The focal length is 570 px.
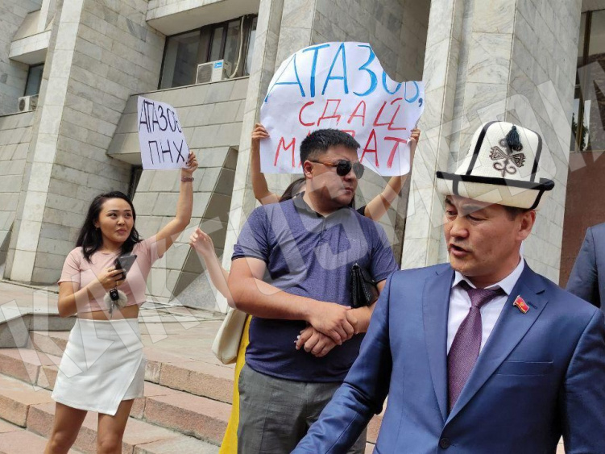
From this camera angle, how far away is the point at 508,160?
55.6 inches

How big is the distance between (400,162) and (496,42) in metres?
4.88

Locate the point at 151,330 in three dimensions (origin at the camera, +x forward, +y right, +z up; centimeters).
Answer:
(648, -171, -117)

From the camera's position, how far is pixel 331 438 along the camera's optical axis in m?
1.50

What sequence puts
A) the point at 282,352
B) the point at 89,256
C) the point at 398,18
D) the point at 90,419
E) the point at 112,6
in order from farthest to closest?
the point at 112,6
the point at 398,18
the point at 90,419
the point at 89,256
the point at 282,352

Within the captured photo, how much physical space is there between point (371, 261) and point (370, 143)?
881 millimetres

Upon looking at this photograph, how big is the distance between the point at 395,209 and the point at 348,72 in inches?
240

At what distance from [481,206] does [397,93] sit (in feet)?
6.27

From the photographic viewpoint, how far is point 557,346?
1362 millimetres

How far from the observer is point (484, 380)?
53.4 inches

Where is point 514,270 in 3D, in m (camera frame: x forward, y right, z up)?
(1.52, 0.58, -0.12)

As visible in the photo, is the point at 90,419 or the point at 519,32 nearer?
the point at 90,419

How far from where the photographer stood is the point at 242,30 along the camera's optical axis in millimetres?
14527

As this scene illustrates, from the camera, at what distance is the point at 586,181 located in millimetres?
9374

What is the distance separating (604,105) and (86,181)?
11.8m

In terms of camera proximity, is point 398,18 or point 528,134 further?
point 398,18

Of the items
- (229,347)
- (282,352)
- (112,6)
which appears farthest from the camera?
(112,6)

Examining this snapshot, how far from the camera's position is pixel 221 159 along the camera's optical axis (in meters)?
12.4

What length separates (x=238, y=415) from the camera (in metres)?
2.58

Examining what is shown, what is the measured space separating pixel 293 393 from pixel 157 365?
3.43 m

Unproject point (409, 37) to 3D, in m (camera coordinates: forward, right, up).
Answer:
(11.16, 2.13, 3.76)

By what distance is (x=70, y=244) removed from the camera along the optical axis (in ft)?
47.2

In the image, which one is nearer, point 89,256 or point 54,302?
point 89,256
